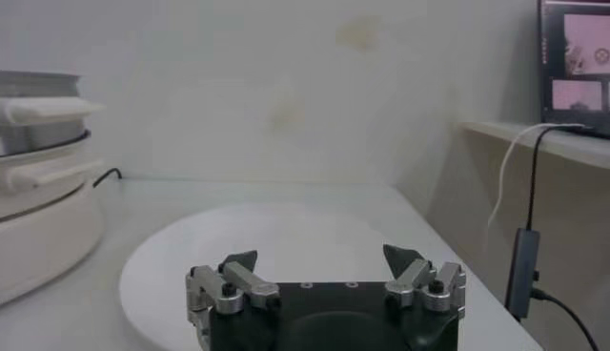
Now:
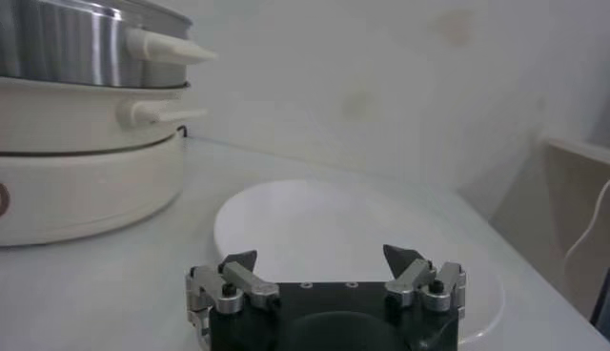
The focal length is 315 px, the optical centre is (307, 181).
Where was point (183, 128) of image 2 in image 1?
[115, 170]
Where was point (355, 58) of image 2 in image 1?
[271, 77]
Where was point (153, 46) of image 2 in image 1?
[16, 113]
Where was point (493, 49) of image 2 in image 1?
[396, 49]
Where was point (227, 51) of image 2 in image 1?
[145, 88]
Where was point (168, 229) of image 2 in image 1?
[84, 283]
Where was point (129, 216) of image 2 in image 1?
[35, 280]
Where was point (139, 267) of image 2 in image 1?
[44, 331]
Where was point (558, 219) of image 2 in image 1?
[489, 195]
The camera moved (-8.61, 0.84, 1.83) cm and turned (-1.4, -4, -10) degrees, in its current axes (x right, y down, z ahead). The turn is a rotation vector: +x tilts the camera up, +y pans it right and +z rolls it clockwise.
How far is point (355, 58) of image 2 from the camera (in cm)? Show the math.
In image 1: (271, 77)
Lens distortion: small
Without the rotation = (271, 77) rotated by (1.4, 4, 10) degrees = (312, 66)
Disparity in x = 312 - 355 = -43 px
Pixels from centre = 312 - 307 = 5 px
Depth = (focal length × move right - pixels from centre × move ahead) / disparity = (315 × (-8.61) - 5 × 1.83) / (-43) = (-2712.15 - 9.15) / (-43) = -2721.3 / (-43) = 63.3 cm
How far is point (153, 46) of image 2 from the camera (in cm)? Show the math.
In image 1: (16, 113)
Lens distortion: small
Without the rotation = (16, 113) rotated by (1.4, 4, 10) degrees = (68, 64)
Disparity in x = 68 - 153 = -85 px
Pixels from centre = 68 - 307 = -239 px
Depth = (focal length × move right - pixels from centre × move ahead) / disparity = (315 × (-8.61) - (-239) × 1.83) / (-85) = (-2712.15 - (-437.37)) / (-85) = -2274.78 / (-85) = 26.8 cm
